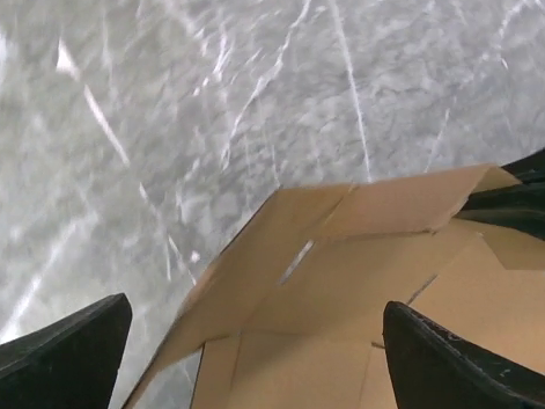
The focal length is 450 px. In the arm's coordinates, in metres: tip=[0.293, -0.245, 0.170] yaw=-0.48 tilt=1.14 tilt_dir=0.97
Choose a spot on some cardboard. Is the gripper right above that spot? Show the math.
Cardboard: pixel (282, 314)
Where the gripper would land: (206, 333)
Gap right in the picture ≈ 0.046 m
Gap up in the picture ≈ 0.013 m
Picture right, in the arm's axes = (cos(yaw), sin(yaw)) = (cos(-0.48), sin(-0.48)) = (0.887, -0.462)
Picture up, in the arm's axes = (-sin(yaw), cos(yaw)) = (0.462, 0.887)
Move = gap right · picture right + gap up · picture up = 0.046 · (0.887, -0.462) + 0.013 · (0.462, 0.887) = (0.047, -0.010) m
New position = tip + move = (0.293, -0.245) + (0.047, -0.010) = (0.340, -0.255) m
Distance to move = √(0.047² + (-0.010)²) = 0.048 m
Lined up (within 0.02 m)? 0.048 ≥ 0.02, so no
